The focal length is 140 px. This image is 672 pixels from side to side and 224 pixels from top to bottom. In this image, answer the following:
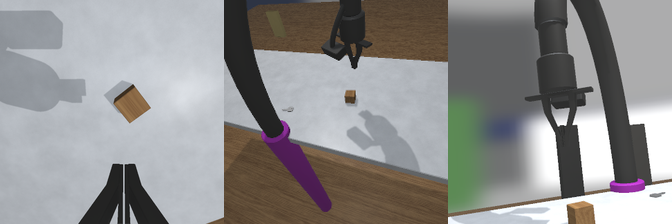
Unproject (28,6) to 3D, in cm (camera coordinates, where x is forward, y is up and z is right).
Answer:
(18.8, 13.4, -10.6)

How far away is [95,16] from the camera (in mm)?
185

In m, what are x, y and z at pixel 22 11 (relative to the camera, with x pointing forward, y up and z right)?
(0.190, 0.129, -0.115)

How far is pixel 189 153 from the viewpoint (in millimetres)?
233

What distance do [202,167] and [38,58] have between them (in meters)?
0.314

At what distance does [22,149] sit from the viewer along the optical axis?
25.2cm

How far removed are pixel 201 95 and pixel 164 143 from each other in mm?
94

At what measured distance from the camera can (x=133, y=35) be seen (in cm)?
18.8

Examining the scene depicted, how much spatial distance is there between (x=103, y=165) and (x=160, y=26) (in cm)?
22.9

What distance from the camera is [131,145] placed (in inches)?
9.30

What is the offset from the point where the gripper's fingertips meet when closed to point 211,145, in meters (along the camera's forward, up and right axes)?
(0.136, -0.018, 0.158)

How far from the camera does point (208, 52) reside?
18.7cm

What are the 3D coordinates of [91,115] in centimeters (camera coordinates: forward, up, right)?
(22.5, -0.6, -3.2)

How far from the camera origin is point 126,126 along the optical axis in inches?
8.92

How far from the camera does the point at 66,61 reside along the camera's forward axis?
0.670 ft

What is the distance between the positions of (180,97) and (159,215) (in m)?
0.184

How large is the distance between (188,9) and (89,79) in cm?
15.7

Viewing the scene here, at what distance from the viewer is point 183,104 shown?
21.0 centimetres

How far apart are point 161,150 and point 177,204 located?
12.7 centimetres
